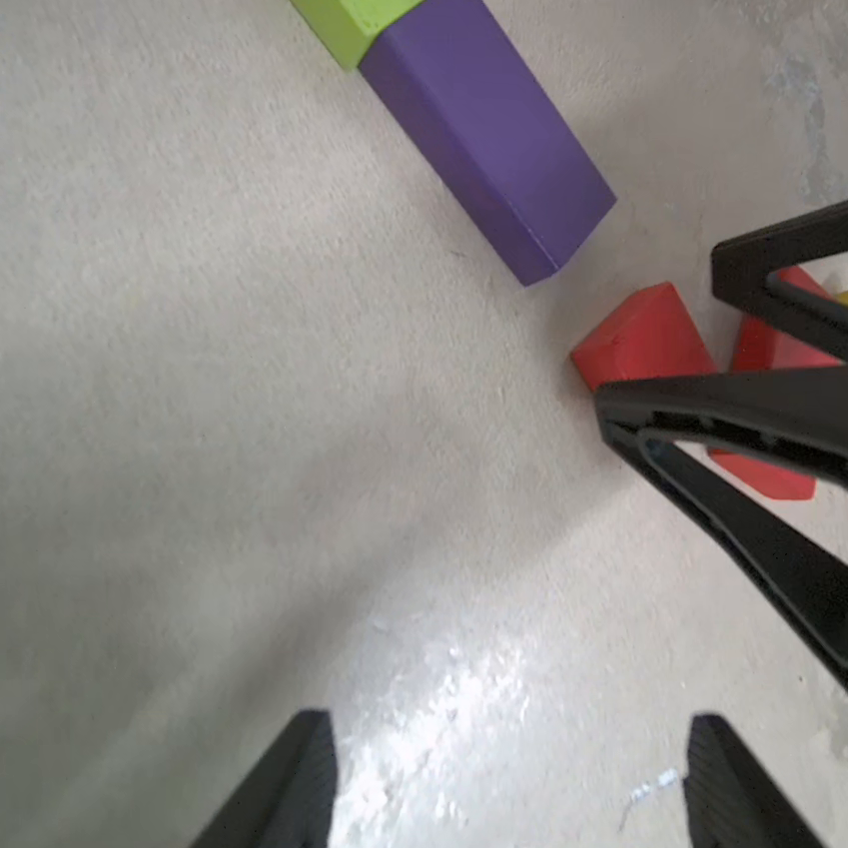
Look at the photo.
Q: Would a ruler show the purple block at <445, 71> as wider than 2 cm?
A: Yep.
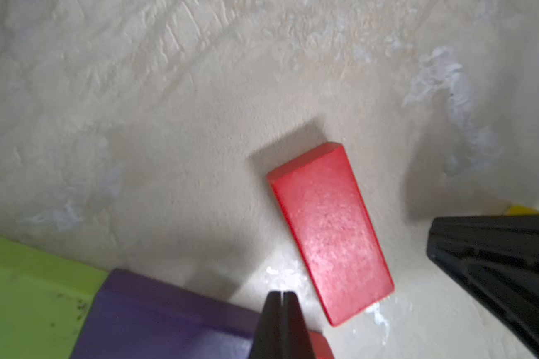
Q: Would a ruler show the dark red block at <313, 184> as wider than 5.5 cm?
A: Nope.
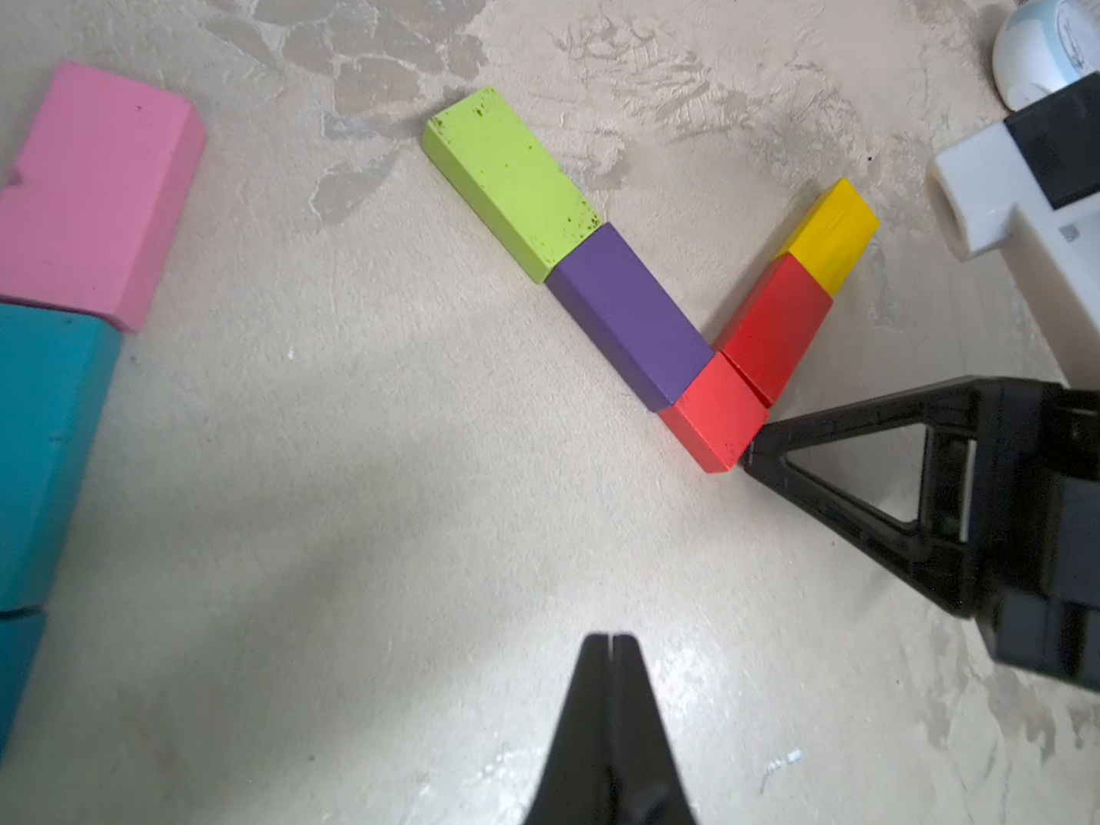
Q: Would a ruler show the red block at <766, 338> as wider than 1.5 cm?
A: Yep.
